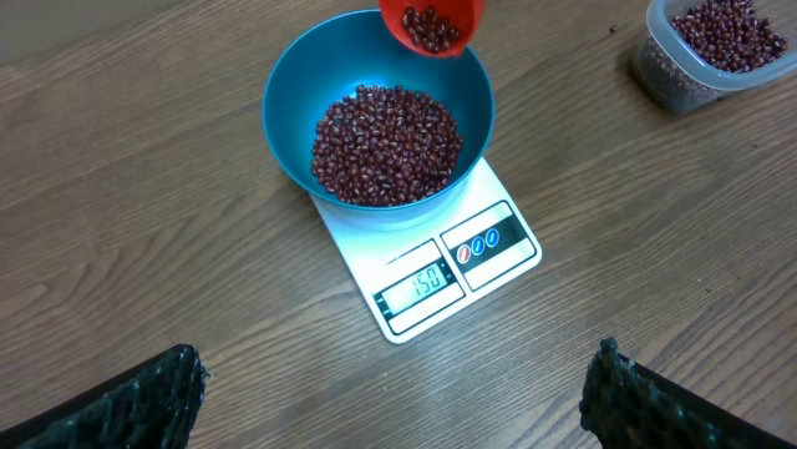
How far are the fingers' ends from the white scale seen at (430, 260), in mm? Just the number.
246
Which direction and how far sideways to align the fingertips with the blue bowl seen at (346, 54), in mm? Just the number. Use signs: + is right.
-46
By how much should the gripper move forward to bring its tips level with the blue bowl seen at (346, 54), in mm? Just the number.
298
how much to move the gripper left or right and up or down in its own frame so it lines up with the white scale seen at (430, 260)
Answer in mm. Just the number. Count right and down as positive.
[25, 104]
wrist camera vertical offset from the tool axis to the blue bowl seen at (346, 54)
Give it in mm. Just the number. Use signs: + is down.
-52
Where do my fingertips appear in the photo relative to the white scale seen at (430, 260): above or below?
below
